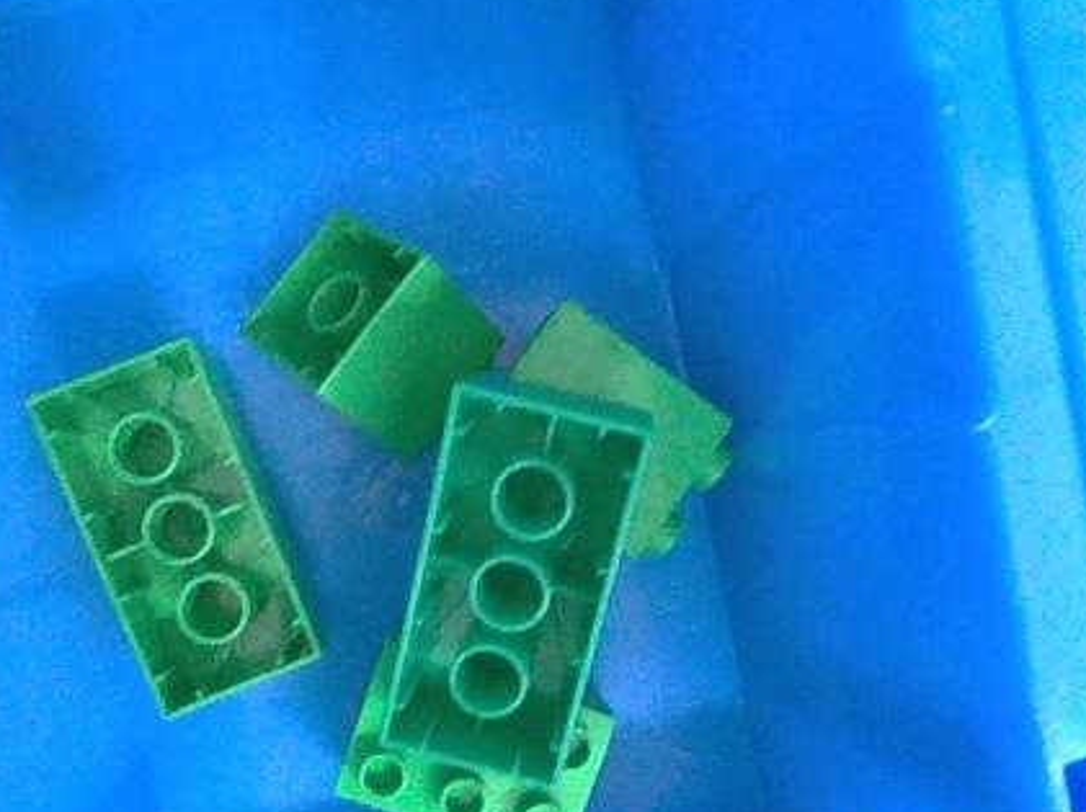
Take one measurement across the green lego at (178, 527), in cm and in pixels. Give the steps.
Real size ≈ 6.3 cm
Opposite edges: (112, 367), (244, 686)
Size in the image = √((244 − 112)² + (686 − 367)²) = 345 px
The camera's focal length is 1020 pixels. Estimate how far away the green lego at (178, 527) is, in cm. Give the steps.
Depth = focal length × real size ÷ size in the image = 1020 × 6.3 ÷ 345 = 18.6 cm
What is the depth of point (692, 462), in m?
0.184
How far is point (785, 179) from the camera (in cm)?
14.9
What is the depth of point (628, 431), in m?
0.160
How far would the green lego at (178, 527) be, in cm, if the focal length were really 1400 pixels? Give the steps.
Depth = focal length × real size ÷ size in the image = 1400 × 6.3 ÷ 345 = 25.6 cm
